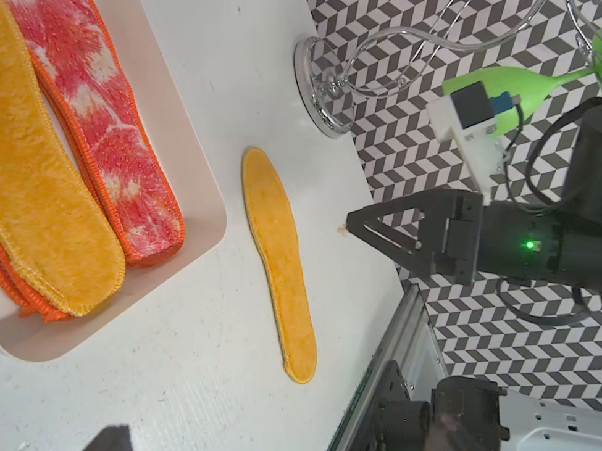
which of the spot at pixel [428, 382] and the spot at pixel [558, 5] does the camera see from farther away
the spot at pixel [428, 382]
please estimate depth for the spot at pixel [295, 121]
580 mm
I want to know how far the spot at pixel [444, 255] is from the camera.
325 mm
